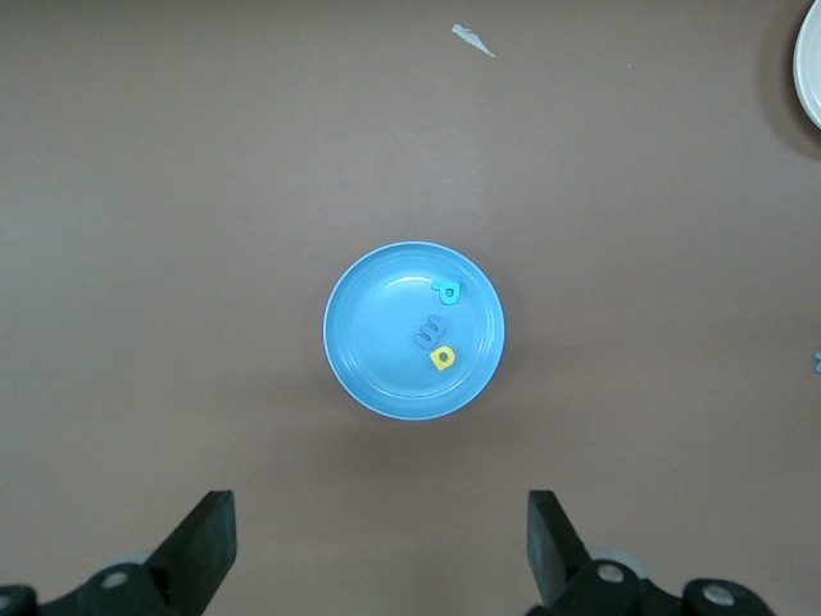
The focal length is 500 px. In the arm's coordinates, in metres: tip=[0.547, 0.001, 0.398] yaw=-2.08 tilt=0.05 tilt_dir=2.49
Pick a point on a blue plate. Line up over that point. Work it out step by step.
Blue plate: pixel (414, 320)
Where the gripper would land: (408, 318)
Offset right in the picture ≈ 0.007 m
Offset up in the picture ≈ -0.002 m
Picture right, in the arm's axes = (cos(yaw), sin(yaw)) = (cos(-2.08), sin(-2.08)) = (-0.487, -0.873)
Picture up, in the arm's axes = (-sin(yaw), cos(yaw)) = (0.873, -0.487)
Move = offset right × picture right + offset up × picture up = 0.007 × (-0.487, -0.873) + (-0.002) × (0.873, -0.487) = (-0.005, -0.005) m
Target = tip + move = (0.547, 0.001) + (-0.005, -0.005) = (0.542, -0.004) m
Length of the move = √((-0.005)² + (-0.005)²) = 0.007 m
Lined up before moving (within 0.02 m)? 0.007 < 0.02, so yes
